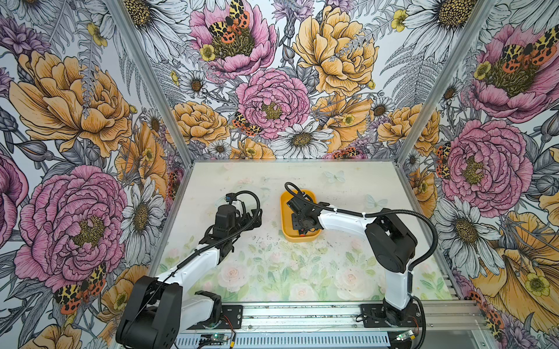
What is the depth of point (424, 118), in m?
1.045
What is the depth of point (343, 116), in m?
1.066
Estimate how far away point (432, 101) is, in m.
0.975
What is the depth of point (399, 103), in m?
1.017
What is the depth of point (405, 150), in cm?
120.2
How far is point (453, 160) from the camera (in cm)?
88.6
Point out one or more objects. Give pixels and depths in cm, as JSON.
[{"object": "aluminium front rail frame", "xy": [475, 325], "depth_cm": 74.7}]
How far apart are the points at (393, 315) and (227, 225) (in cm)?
56.1
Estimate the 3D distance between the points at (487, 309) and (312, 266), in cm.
59.4
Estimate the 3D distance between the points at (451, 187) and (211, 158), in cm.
117.5
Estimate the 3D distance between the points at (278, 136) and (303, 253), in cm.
59.9
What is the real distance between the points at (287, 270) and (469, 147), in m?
0.819
